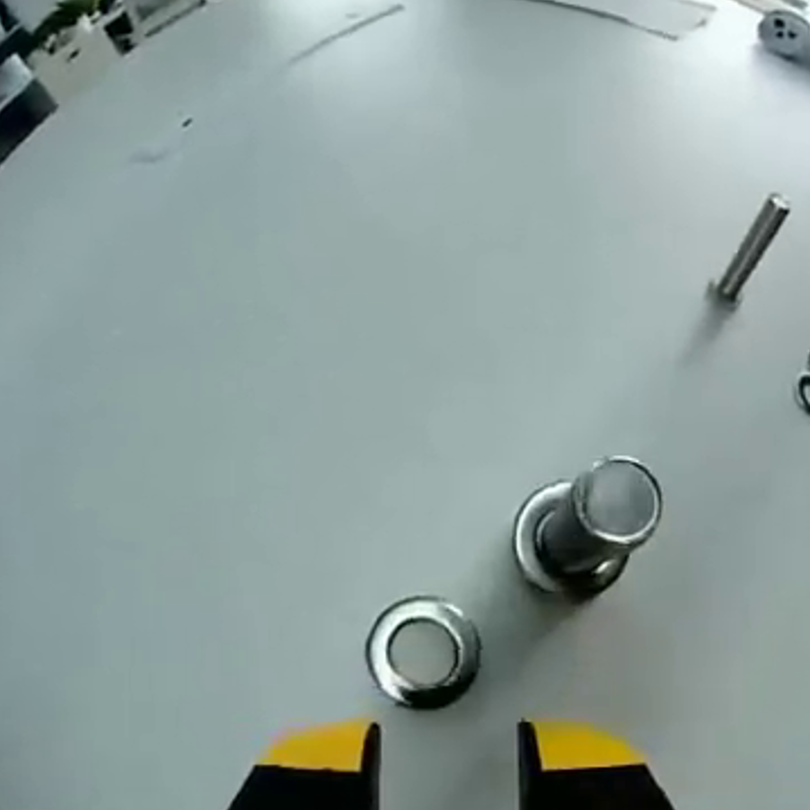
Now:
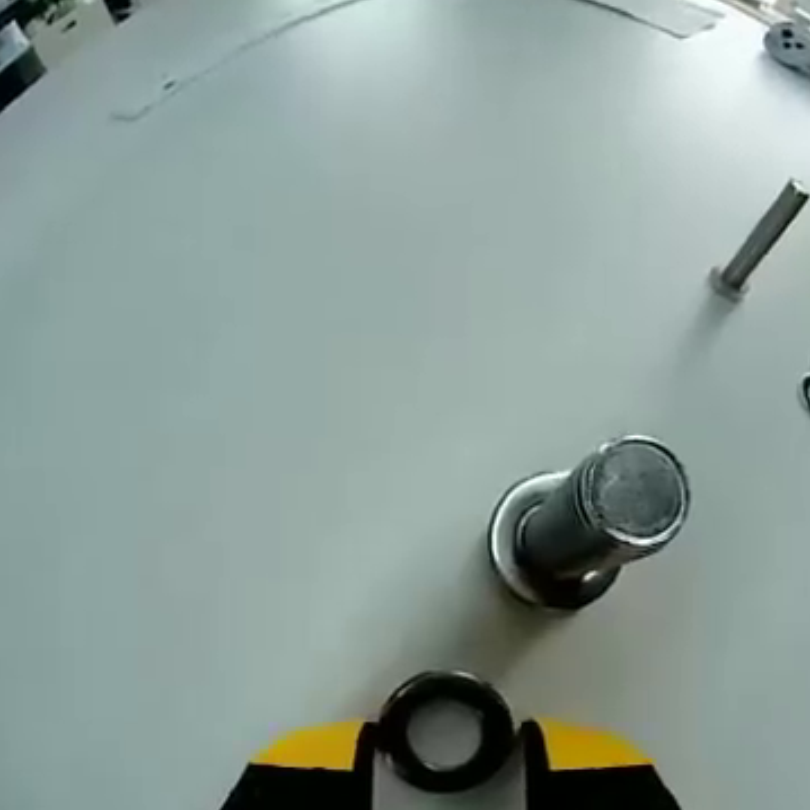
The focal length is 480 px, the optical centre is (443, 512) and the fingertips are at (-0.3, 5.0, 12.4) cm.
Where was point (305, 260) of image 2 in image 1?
[327, 292]
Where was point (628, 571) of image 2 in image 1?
[629, 563]
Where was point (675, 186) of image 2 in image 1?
[670, 199]
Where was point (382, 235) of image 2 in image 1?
[397, 265]
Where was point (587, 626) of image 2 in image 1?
[600, 614]
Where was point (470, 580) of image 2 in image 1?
[494, 576]
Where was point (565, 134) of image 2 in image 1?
[563, 152]
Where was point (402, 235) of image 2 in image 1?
[416, 265]
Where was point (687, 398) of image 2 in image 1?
[684, 404]
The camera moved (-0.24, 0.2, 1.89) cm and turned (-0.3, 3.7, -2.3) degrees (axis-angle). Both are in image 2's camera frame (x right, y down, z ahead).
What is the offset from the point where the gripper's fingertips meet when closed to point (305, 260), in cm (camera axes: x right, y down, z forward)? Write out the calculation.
Match in image 1: (327, 292)
Lens distortion: too large to triangulate
Estimated depth: about 15.7 cm
Right of the camera: about -5.2 cm
Down from the camera: about -9.5 cm
From the fingertips = (right, down, depth) - fingertips = (-5.2, -9.5, 15.7) - (-0.3, 5.0, 12.4) = (-4.9, -14.5, 3.3) cm
Between the fingers? no
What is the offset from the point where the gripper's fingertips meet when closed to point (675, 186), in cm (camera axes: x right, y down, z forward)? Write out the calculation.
Match in image 1: (670, 199)
Lens distortion: large, but it mostly cancels out here
With the camera's turn undone = (670, 199) rotated by (0.3, -3.7, 2.3) degrees = (646, 213)
Shift in x = 646 - 675 = -29 px
Pixels from centre = 646 - 443 = 203 px
Depth = (focal length * move right - pixels from centre * move ahead) / shift = (480 * (-0.24) - 203 * 1.89) / (-29) = (-115.2 - 383.67) / (-29) = -498.87 / (-29) = 17.2 cm
Right of the camera: about 11.2 cm
Down from the camera: about -15.8 cm
From the fingertips = (right, down, depth) - fingertips = (11.2, -15.8, 17.2) - (-0.3, 5.0, 12.4) = (11.5, -20.8, 4.8) cm
Between the fingers? no
